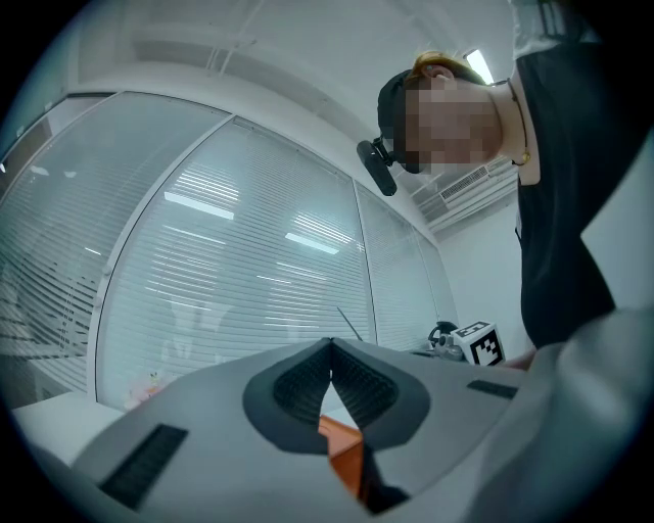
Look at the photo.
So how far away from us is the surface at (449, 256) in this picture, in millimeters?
2355 mm
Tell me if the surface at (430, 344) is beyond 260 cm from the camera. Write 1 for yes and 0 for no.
0
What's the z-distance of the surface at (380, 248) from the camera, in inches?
43.7 in
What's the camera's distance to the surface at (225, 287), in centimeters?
44.4 cm
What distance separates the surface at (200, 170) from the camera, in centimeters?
50.0 cm
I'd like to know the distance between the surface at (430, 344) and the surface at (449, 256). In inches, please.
78.0 in
